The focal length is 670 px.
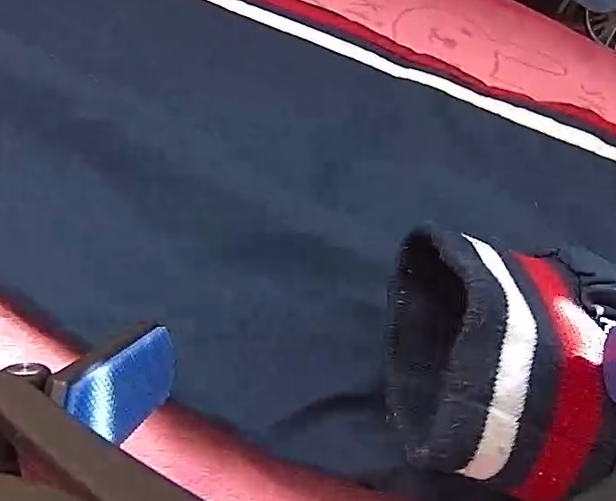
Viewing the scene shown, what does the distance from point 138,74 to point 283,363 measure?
12.3cm

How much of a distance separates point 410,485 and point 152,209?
108 millimetres

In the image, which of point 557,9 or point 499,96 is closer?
point 499,96

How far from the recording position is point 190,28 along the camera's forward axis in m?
0.26

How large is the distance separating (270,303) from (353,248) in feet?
0.12

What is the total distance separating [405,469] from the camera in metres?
0.16

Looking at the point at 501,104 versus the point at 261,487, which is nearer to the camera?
the point at 261,487

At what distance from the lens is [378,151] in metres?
0.25

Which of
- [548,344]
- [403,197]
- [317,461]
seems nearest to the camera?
[548,344]

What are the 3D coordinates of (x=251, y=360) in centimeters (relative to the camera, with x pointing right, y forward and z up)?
(-1.5, 17.5, -2.9)

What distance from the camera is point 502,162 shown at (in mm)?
262

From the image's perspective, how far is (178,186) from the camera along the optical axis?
8.11 inches

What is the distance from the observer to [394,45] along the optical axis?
29.9cm

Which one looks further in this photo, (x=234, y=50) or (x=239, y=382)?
(x=234, y=50)

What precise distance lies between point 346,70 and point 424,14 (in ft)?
0.32

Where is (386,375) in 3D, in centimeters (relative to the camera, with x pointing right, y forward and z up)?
(2.0, 17.1, -3.3)

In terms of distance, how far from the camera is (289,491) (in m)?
0.16

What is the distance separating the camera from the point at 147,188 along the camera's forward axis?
202 mm

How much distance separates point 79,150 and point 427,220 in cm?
11.9

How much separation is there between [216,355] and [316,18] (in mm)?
183

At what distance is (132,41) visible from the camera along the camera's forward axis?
24.5 cm

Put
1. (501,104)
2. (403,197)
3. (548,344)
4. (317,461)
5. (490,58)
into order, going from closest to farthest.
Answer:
(548,344), (317,461), (403,197), (501,104), (490,58)

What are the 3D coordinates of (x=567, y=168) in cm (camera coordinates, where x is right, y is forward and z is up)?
(11.0, 27.0, 3.4)
